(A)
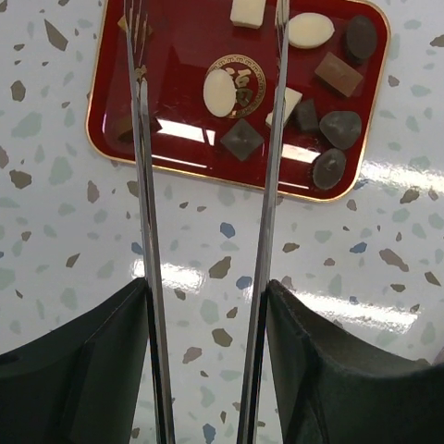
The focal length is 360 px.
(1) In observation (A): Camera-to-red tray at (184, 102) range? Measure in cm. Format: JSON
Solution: {"answer_cm": 32.4}
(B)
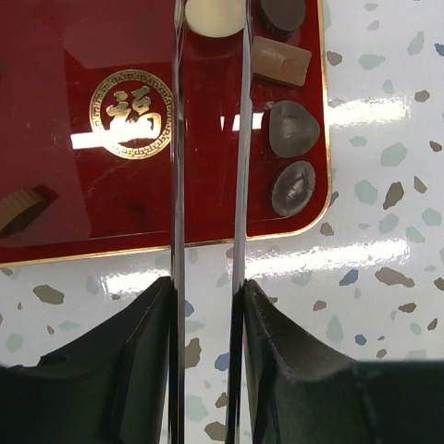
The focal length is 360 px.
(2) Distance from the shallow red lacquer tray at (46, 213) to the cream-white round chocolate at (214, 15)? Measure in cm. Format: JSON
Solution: {"answer_cm": 16.2}
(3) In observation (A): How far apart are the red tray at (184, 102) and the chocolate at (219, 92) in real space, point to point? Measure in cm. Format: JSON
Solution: {"answer_cm": 3.9}
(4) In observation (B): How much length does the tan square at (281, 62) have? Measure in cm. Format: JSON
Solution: {"answer_cm": 3.4}
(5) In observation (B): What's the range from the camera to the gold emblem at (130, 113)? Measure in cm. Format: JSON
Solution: {"answer_cm": 22.9}
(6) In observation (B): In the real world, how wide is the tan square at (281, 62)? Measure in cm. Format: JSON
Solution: {"answer_cm": 2.2}
